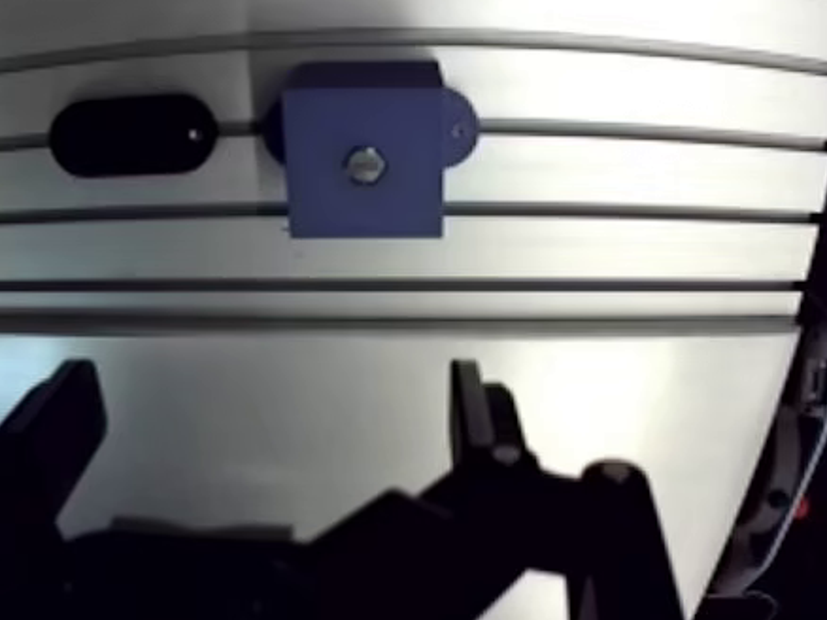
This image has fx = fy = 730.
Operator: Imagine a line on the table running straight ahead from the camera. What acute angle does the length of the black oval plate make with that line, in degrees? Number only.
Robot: 88
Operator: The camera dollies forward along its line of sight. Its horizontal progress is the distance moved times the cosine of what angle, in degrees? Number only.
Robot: 61
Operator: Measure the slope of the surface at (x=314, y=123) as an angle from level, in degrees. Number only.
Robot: 2
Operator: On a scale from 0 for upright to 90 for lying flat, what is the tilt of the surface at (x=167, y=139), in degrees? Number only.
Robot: 76
